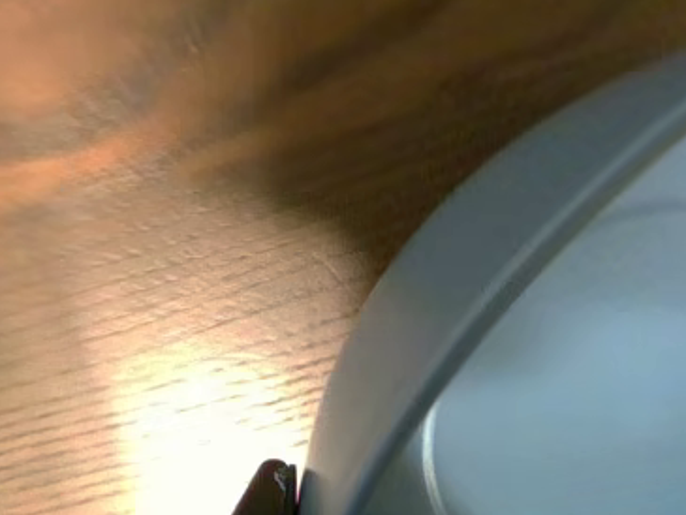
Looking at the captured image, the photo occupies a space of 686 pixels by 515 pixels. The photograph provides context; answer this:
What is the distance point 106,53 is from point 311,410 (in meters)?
0.100

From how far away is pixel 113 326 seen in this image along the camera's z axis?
0.496 feet

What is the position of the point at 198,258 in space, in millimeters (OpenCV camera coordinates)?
(-36, 0, 149)

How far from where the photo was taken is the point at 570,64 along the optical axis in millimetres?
144

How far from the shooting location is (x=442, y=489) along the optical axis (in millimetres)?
131

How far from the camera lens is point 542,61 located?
0.144 m

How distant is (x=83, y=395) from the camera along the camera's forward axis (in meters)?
0.154

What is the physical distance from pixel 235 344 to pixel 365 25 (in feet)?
0.270

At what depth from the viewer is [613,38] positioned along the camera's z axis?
0.471ft

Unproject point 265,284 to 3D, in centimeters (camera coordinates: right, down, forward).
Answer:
(-1.9, 0.7, 15.1)

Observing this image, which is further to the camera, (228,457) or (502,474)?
(228,457)

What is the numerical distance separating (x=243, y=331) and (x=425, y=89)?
0.073m

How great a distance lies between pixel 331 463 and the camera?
75 millimetres

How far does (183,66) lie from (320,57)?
0.032m

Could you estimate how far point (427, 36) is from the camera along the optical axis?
14.2cm

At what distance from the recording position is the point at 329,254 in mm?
150

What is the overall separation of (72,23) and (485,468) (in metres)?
0.137

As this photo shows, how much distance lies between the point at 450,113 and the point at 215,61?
0.056 meters

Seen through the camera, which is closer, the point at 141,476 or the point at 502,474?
the point at 502,474

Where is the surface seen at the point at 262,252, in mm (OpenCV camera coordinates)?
(-20, -1, 149)
